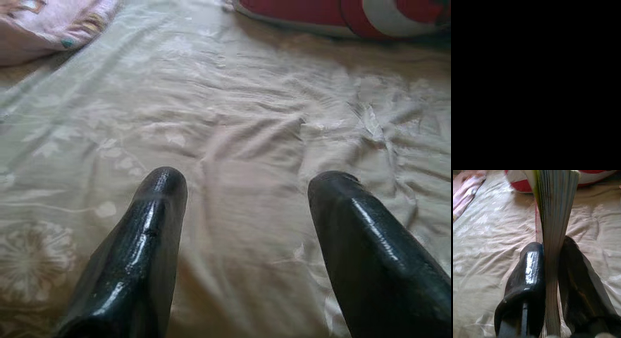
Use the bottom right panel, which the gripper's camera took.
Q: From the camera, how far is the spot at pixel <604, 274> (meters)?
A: 0.337 m
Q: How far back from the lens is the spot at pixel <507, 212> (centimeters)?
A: 72.0 cm
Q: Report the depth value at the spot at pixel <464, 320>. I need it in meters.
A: 0.368 m
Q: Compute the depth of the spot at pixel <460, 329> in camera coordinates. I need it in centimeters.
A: 35.8 cm
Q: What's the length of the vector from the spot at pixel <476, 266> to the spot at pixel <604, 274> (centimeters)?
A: 40.9 cm
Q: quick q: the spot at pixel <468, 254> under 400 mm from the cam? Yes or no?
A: no
